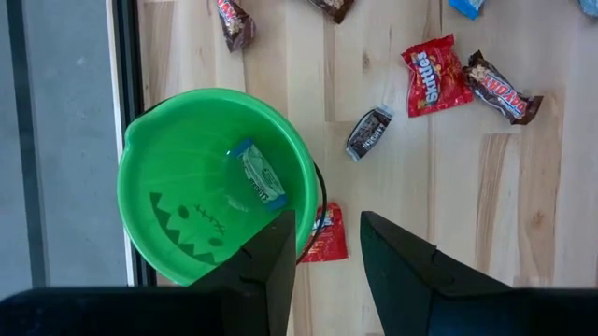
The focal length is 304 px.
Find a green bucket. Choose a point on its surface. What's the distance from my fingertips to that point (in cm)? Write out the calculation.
Where the fingertips would meet: at (330, 224), depth ~ 11.0 cm
Green bucket: at (210, 177), depth ~ 36.4 cm
Ahead = object depth - fingertip depth = 36.4 - 11.0 = 25.4 cm
Right of the fingertips ~ -12.0 cm
Down from the fingertips ~ -1.1 cm
Total distance = sqrt(ahead**2 + right**2 + down**2) = sqrt(25.4**2 + (-12.0)**2 + (-1.1)**2) = 28.1 cm
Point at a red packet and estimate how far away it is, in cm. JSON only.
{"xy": [327, 237], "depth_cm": 36.5}
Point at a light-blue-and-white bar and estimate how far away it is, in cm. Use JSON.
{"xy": [257, 176], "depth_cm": 34.9}
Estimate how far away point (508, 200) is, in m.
0.345
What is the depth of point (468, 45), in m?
0.333
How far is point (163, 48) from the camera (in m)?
0.372
